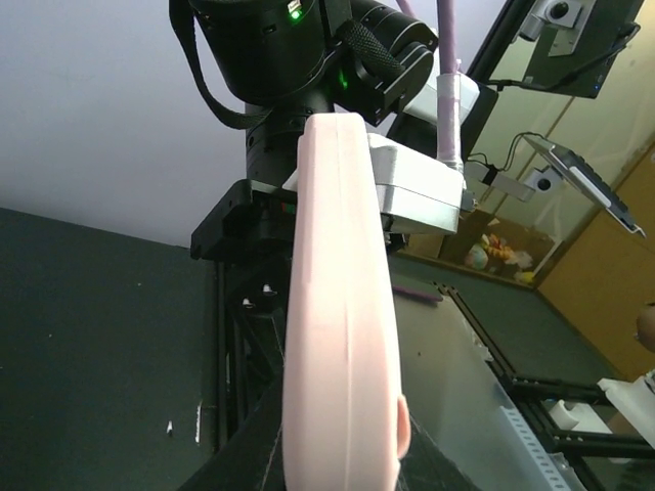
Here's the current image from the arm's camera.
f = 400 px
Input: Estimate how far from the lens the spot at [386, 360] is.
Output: Approx. 6.0 cm
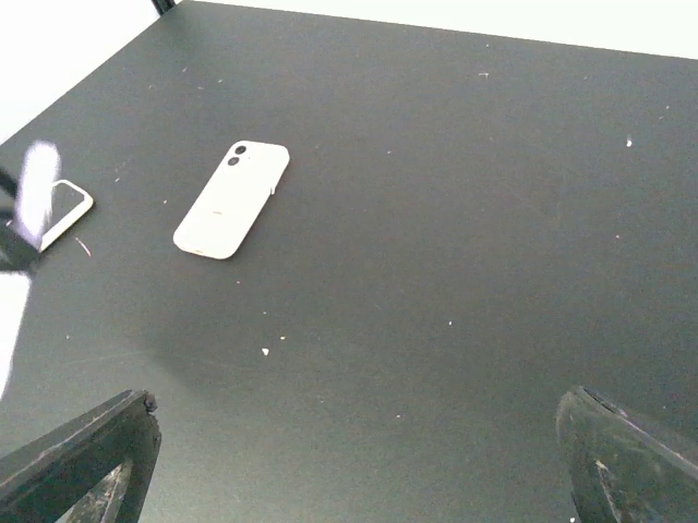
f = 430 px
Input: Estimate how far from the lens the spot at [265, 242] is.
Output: Approx. 42.6 cm
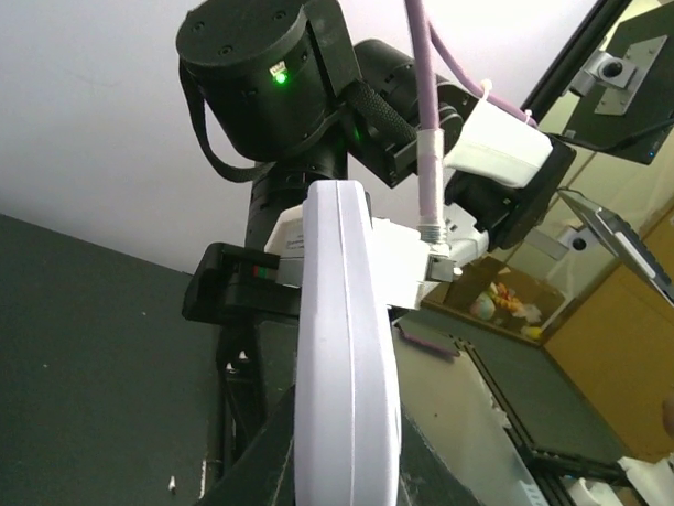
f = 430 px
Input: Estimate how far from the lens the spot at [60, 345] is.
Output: Approx. 45.0 cm
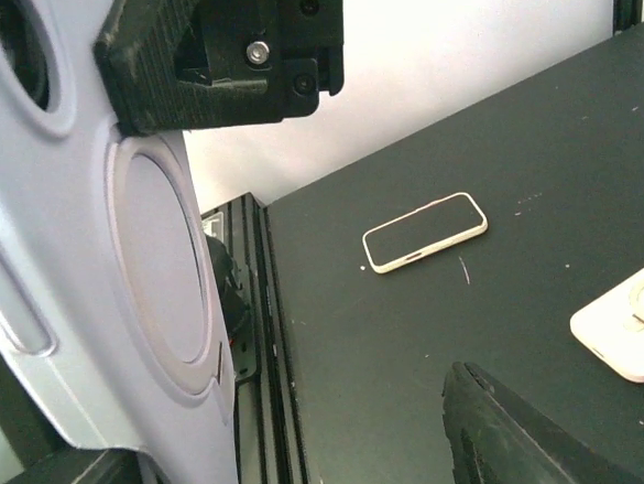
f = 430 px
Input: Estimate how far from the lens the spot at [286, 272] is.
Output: Approx. 63.1 cm
